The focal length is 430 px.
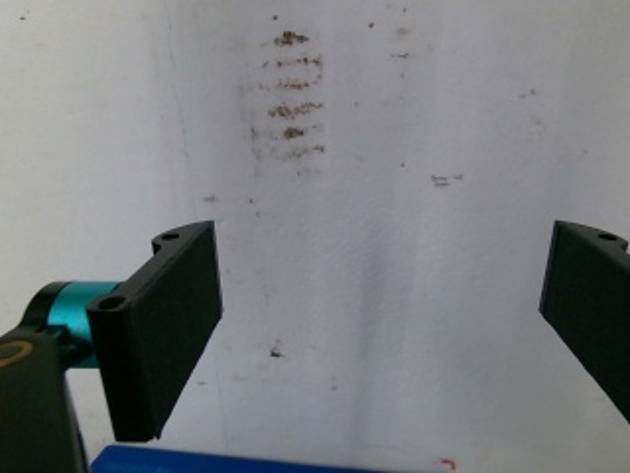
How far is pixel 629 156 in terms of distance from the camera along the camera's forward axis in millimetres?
200

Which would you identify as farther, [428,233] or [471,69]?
[428,233]

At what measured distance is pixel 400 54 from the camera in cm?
20.2

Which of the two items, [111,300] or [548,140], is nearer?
[111,300]

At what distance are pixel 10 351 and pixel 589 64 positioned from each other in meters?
0.23

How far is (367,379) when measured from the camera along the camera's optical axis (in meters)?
0.26

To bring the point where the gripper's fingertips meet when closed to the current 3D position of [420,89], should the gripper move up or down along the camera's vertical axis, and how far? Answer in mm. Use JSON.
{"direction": "up", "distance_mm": 79}

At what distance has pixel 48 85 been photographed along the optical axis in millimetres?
237

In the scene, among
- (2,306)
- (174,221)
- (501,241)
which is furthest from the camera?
(2,306)

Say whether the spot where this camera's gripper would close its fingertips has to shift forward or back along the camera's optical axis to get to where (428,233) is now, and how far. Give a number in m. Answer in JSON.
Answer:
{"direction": "forward", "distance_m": 0.115}

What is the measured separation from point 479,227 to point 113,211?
8.15 inches

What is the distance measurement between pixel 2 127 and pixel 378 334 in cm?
24.3

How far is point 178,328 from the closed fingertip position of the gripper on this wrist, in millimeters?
53

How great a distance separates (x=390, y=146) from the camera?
217 mm

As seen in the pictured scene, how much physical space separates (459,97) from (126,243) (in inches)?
8.00

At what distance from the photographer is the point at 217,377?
281mm

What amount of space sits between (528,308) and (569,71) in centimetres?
12.5

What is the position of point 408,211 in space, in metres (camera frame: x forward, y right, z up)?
(0.226, 0.050, 0.013)

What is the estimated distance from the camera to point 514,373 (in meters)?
0.25

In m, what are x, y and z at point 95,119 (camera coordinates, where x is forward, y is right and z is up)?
(0.239, -0.118, 0.063)

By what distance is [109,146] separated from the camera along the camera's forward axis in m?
0.24

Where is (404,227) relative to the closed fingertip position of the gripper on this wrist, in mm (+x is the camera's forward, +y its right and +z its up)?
(117, 31, 12)

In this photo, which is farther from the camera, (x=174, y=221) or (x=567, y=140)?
(x=174, y=221)

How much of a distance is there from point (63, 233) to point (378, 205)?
18.8cm

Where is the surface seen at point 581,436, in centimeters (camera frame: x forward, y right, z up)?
(25.2, 16.6, -12.4)

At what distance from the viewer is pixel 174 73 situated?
0.734ft

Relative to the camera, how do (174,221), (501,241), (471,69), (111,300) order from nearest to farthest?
(111,300), (471,69), (501,241), (174,221)
